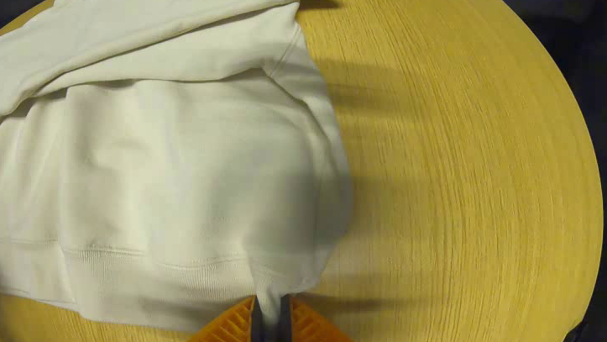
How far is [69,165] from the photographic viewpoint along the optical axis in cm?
11.5

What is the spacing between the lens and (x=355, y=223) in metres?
0.150

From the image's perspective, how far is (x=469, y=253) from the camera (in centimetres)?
15.1

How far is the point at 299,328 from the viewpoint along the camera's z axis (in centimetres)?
10.2

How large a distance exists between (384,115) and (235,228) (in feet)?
0.409

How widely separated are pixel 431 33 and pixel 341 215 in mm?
219

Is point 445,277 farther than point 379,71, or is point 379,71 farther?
point 379,71

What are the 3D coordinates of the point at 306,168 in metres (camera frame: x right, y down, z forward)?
(0.001, -0.002, 0.145)

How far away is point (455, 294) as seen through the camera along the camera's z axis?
14.2 cm

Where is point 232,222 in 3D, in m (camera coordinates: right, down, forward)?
(-0.036, 0.029, 0.130)

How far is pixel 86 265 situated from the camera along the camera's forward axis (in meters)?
0.106

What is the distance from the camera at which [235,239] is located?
0.128 m

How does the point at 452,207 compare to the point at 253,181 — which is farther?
the point at 452,207

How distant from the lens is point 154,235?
4.84 inches

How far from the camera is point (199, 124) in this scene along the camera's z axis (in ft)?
0.465

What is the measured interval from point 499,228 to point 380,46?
0.601 feet

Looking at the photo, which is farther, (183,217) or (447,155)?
(447,155)

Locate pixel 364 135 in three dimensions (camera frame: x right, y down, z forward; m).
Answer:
(0.039, -0.026, 0.167)

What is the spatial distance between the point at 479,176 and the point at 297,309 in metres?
0.160

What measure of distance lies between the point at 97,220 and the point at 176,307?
72 mm
